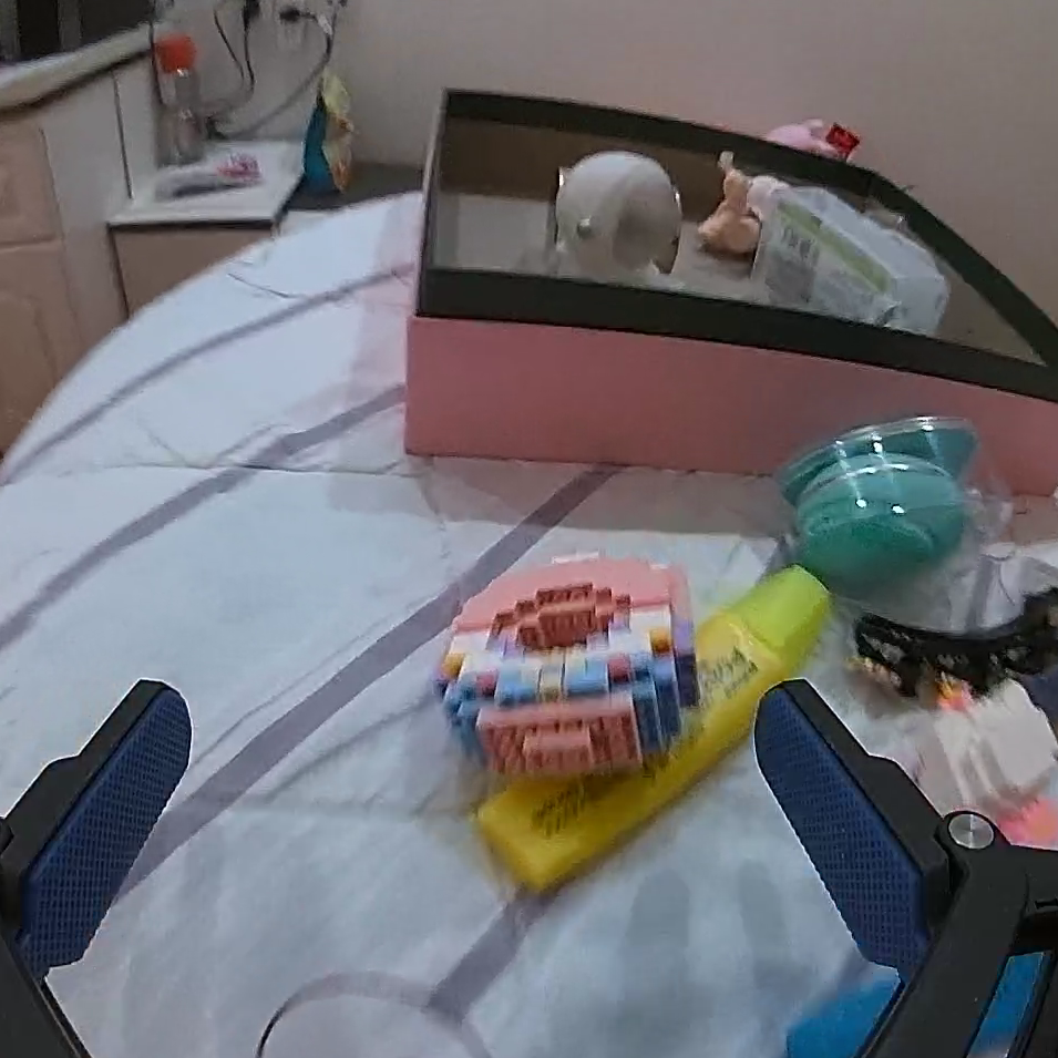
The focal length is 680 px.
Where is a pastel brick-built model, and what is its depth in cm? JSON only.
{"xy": [566, 667], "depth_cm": 11.7}
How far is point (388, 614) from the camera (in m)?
0.156
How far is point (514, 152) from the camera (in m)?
0.342
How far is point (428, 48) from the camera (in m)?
1.107
